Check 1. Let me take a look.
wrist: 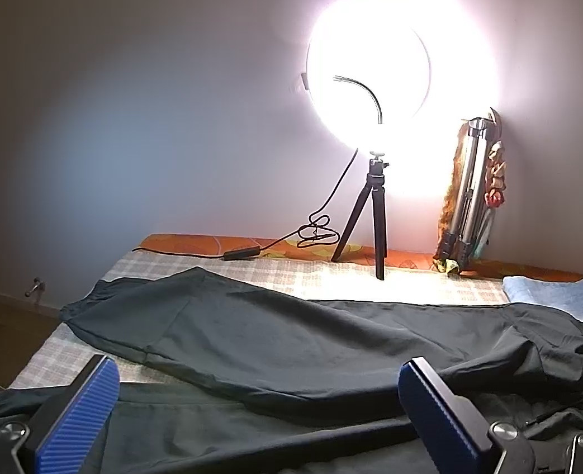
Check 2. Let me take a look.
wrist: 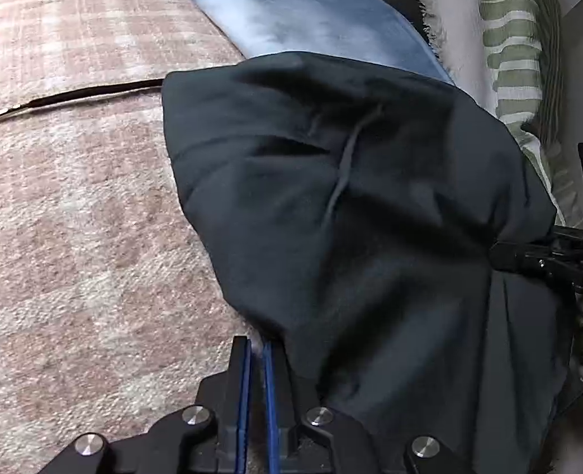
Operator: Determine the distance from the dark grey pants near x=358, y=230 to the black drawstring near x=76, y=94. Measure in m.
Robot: 0.162 m.
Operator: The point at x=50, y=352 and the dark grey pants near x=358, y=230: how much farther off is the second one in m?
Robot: 0.075 m.
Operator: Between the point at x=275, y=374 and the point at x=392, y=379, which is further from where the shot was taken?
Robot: The point at x=392, y=379.
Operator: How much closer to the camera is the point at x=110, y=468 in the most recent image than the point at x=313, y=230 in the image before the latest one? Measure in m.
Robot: 0.642 m.
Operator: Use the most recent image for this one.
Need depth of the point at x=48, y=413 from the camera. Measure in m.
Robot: 0.080 m.
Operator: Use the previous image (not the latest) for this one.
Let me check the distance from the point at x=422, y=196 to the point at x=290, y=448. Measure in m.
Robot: 0.534 m.
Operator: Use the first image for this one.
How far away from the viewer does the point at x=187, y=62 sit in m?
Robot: 0.577 m.
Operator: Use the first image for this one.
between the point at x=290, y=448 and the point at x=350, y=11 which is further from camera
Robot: The point at x=350, y=11.
